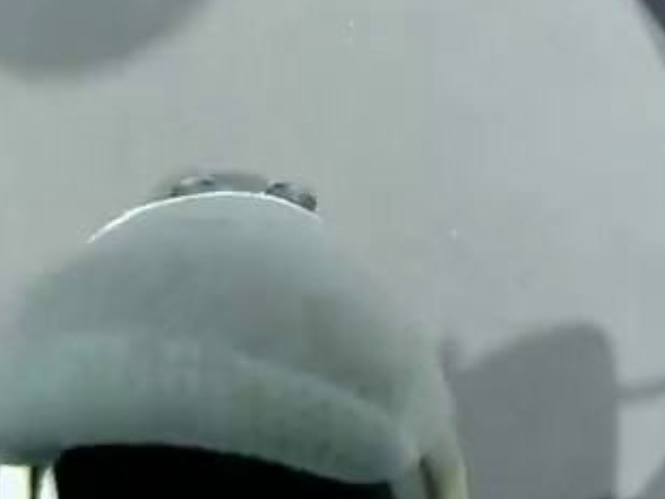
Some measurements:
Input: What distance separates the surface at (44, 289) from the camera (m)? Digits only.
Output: 0.130
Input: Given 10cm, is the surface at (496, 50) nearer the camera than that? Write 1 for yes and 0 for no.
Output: 0
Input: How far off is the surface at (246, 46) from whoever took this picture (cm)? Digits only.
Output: 16.2
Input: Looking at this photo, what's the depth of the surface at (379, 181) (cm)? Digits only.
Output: 16.2
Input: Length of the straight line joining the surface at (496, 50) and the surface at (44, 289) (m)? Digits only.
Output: 0.211
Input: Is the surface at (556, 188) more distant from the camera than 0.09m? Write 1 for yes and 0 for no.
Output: 1
